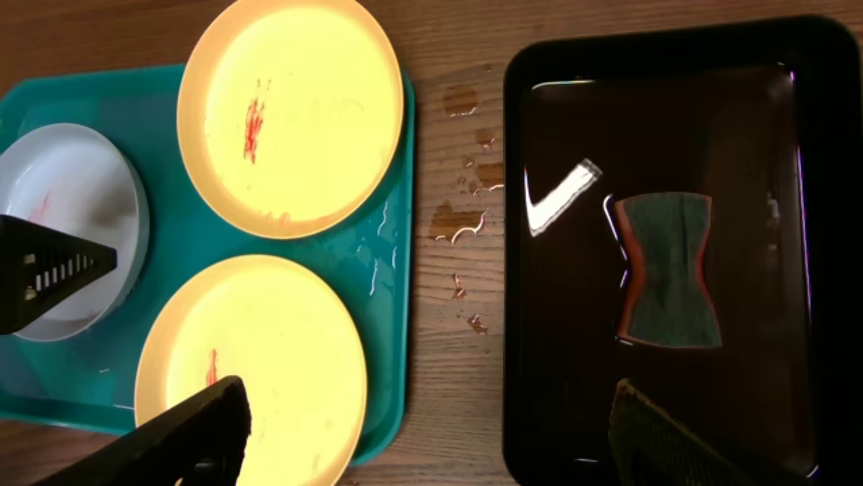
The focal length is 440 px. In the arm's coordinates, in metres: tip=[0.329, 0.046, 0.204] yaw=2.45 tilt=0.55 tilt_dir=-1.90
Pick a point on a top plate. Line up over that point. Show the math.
Top plate: pixel (291, 105)
Spot straight below the gripper: (494, 316)
Gap right in the image ≈ -0.153 m
Gap up in the image ≈ 0.159 m
Image right, in the arm's axes = (cos(yaw), sin(yaw)) = (cos(2.45), sin(2.45)) = (-0.770, 0.638)
Image up, in the arm's axes = (-sin(yaw), cos(yaw)) = (-0.638, -0.770)
Move = gap right × image right + gap up × image up = -0.153 × (-0.770, 0.638) + 0.159 × (-0.638, -0.770) = (0.016, -0.220) m
New position = tip + move = (0.329, 0.046) + (0.016, -0.220) = (0.345, -0.174) m
Distance to move = √(0.016² + (-0.220)²) = 0.221 m
Already lined up (within 0.02 m)? 0.221 ≥ 0.02, so no
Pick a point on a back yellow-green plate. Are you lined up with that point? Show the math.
Back yellow-green plate: pixel (256, 324)
Spot straight below the gripper: (494, 316)
Gap right in the image ≈ -0.180 m
Gap up in the image ≈ -0.010 m
Image right, in the arm's axes = (cos(yaw), sin(yaw)) = (cos(2.45), sin(2.45)) = (-0.770, 0.638)
Image up, in the arm's axes = (-sin(yaw), cos(yaw)) = (-0.638, -0.770)
Move = gap right × image right + gap up × image up = -0.180 × (-0.770, 0.638) + (-0.010) × (-0.638, -0.770) = (0.145, -0.107) m
New position = tip + move = (0.329, 0.046) + (0.145, -0.107) = (0.474, -0.061) m
Distance to move = √(0.145² + (-0.107)²) = 0.180 m
Lined up (within 0.02 m)? 0.180 ≥ 0.02, so no
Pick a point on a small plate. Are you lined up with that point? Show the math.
Small plate: pixel (70, 182)
Spot straight below the gripper: (494, 316)
Gap right in the image ≈ -0.380 m
Gap up in the image ≈ 0.111 m
Image right, in the arm's axes = (cos(yaw), sin(yaw)) = (cos(2.45), sin(2.45)) = (-0.770, 0.638)
Image up, in the arm's axes = (-sin(yaw), cos(yaw)) = (-0.638, -0.770)
Move = gap right × image right + gap up × image up = -0.380 × (-0.770, 0.638) + 0.111 × (-0.638, -0.770) = (0.222, -0.328) m
New position = tip + move = (0.329, 0.046) + (0.222, -0.328) = (0.551, -0.282) m
Distance to move = √(0.222² + (-0.328)²) = 0.396 m
Lined up (within 0.02 m)? 0.396 ≥ 0.02, so no
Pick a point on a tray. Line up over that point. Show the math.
Tray: pixel (68, 378)
Spot straight below the gripper: (494, 316)
Gap right in the image ≈ -0.373 m
Gap up in the image ≈ -0.064 m
Image right, in the arm's axes = (cos(yaw), sin(yaw)) = (cos(2.45), sin(2.45)) = (-0.770, 0.638)
Image up, in the arm's axes = (-sin(yaw), cos(yaw)) = (-0.638, -0.770)
Move = gap right × image right + gap up × image up = -0.373 × (-0.770, 0.638) + (-0.064) × (-0.638, -0.770) = (0.328, -0.189) m
New position = tip + move = (0.329, 0.046) + (0.328, -0.189) = (0.657, -0.143) m
Distance to move = √(0.328² + (-0.189)²) = 0.379 m
Already lined up (within 0.02 m)? 0.379 ≥ 0.02, so no
